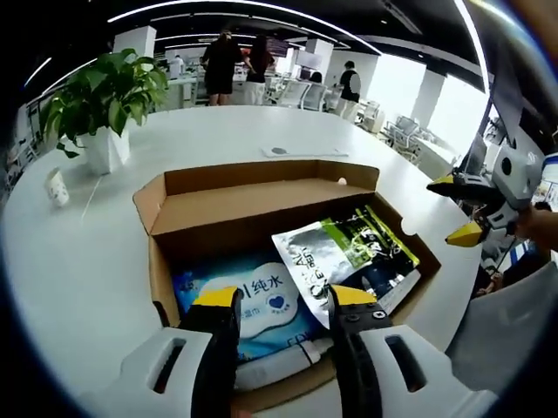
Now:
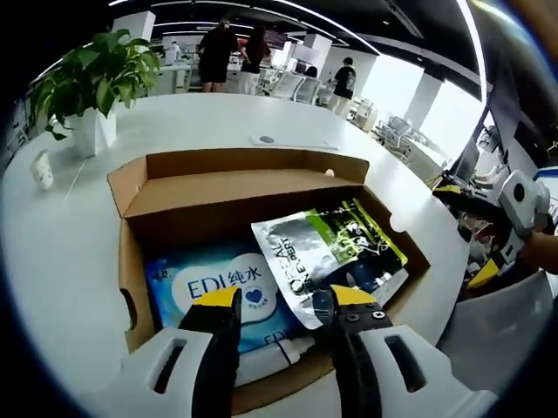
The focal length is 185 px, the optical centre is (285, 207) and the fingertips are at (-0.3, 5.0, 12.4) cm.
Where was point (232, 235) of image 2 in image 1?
[253, 247]
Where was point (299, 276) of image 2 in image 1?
[318, 281]
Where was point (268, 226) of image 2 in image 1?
[287, 237]
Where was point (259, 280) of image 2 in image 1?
[281, 287]
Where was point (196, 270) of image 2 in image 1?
[221, 281]
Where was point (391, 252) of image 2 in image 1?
[404, 255]
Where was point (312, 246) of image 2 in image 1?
[329, 253]
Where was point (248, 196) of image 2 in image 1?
[268, 210]
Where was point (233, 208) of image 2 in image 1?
[254, 222]
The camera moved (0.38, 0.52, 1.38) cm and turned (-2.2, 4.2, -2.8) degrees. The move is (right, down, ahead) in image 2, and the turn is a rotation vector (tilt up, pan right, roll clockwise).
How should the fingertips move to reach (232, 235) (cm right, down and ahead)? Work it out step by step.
Match in image 1: (253, 247)
Lens distortion: small
Without the rotation = (253, 247) rotated by (2.2, -4.2, 2.8) degrees = (237, 238)
Shift in x = 237 - 232 = 5 px, too small to triangulate
Estimated depth: about 19.1 cm
Right of the camera: about -5.7 cm
Down from the camera: about 3.0 cm
Offset = (right, down, depth) - fingertips = (-5.7, 3.0, 19.1) - (-0.3, 5.0, 12.4) = (-5.4, -2.0, 6.7) cm
Would closing now pinch that exact spot? no
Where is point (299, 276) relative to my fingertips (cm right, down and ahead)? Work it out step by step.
Match in image 1: (318, 281)
Lens distortion: small
Without the rotation = (318, 281) rotated by (2.2, -4.2, 2.8) degrees = (300, 273)
Shift in y = 273 - 276 = -3 px, too small to triangulate
Estimated depth: about 15.5 cm
Right of the camera: about 1.2 cm
Down from the camera: about 6.1 cm
Offset = (right, down, depth) - fingertips = (1.2, 6.1, 15.5) - (-0.3, 5.0, 12.4) = (1.5, 1.1, 3.1) cm
Would closing now pinch that exact spot? no
